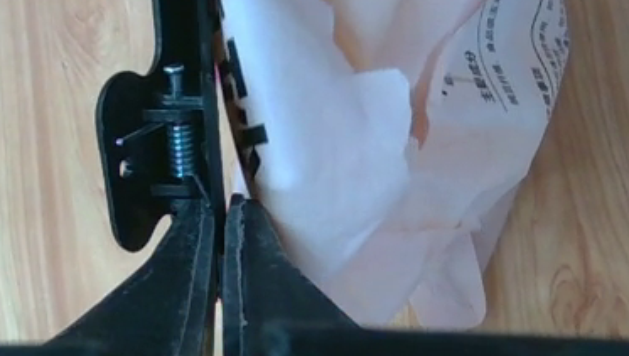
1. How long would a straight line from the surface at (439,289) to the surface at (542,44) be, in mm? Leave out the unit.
105
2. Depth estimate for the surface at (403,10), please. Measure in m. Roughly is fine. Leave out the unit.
0.17
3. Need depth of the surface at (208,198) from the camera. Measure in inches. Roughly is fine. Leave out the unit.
5
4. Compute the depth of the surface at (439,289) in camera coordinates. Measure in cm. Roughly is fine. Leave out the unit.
29
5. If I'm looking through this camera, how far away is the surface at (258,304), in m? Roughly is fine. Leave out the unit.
0.09
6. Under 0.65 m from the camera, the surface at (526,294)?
yes
